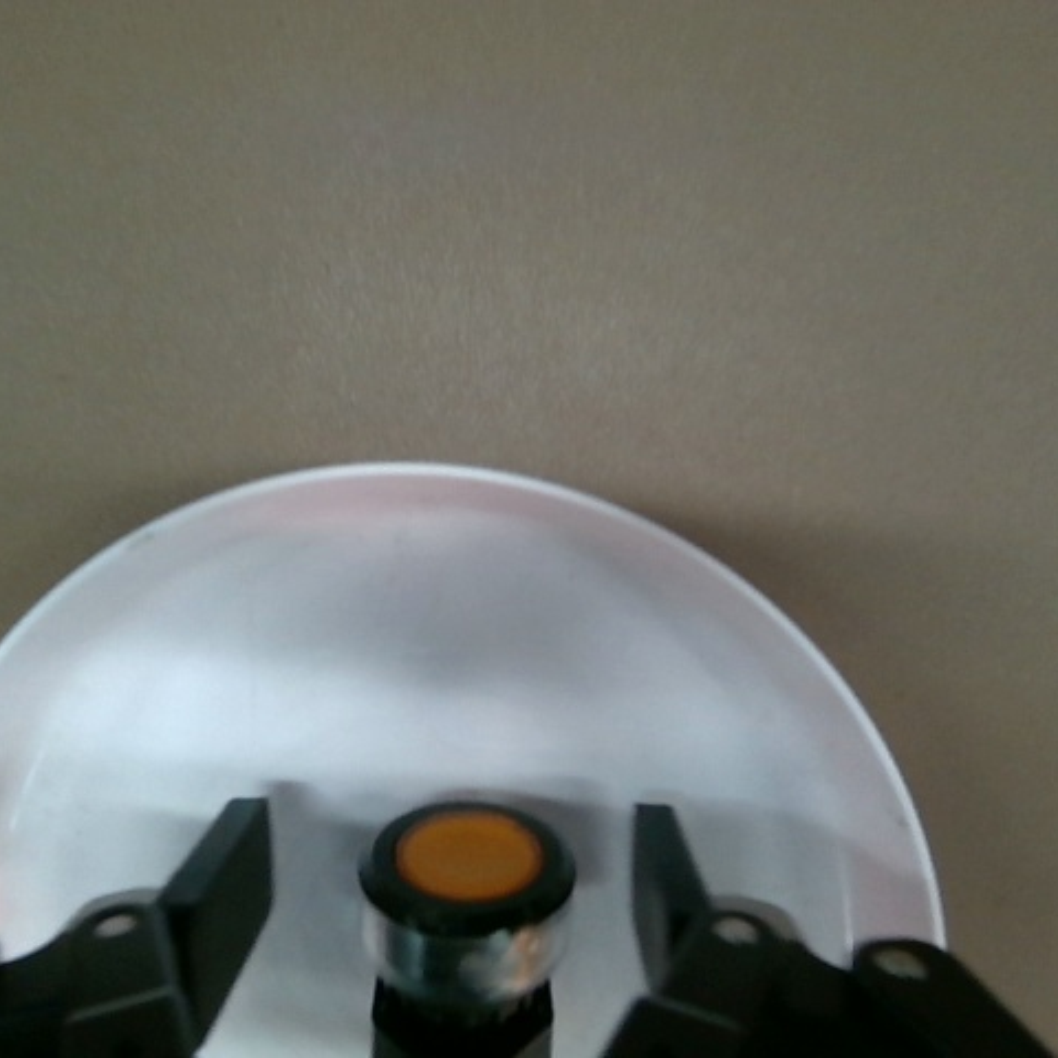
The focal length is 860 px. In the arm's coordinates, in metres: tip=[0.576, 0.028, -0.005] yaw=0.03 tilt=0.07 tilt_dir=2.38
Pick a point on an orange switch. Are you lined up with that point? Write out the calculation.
Orange switch: at (466, 884)
Going straight down, the gripper lands at: (456, 843)
Gap right in the image ≈ 0.004 m
Gap up in the image ≈ 0.003 m
Image right, in the arm's axes = (cos(yaw), sin(yaw)) = (cos(0.03), sin(0.03)) = (1.000, 0.030)
Image up, in the arm's axes = (-sin(yaw), cos(yaw)) = (-0.030, 1.000)
Move = gap right × image right + gap up × image up = 0.004 × (1.000, 0.030) + 0.003 × (-0.030, 1.000) = (0.004, 0.003) m
New position = tip + move = (0.576, 0.028) + (0.004, 0.003) = (0.580, 0.031) m
Distance to move = √(0.004² + 0.003²) = 0.005 m
Lined up (within 0.02 m)? 0.005 < 0.02, so yes
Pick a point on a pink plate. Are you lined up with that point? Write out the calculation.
Pink plate: at (353, 596)
Going straight down, the gripper lands at: (456, 843)
Gap right in the image ≈ -0.018 m
Gap up in the image ≈ 0.049 m
Image right, in the arm's axes = (cos(yaw), sin(yaw)) = (cos(0.03), sin(0.03)) = (1.000, 0.030)
Image up, in the arm's axes = (-sin(yaw), cos(yaw)) = (-0.030, 1.000)
Move = gap right × image right + gap up × image up = -0.018 × (1.000, 0.030) + 0.049 × (-0.030, 1.000) = (-0.019, 0.048) m
New position = tip + move = (0.576, 0.028) + (-0.019, 0.048) = (0.557, 0.076) m
Distance to move = √((-0.019)² + 0.048²) = 0.052 m
Lined up (within 0.02 m)? 0.052 ≥ 0.02, so no
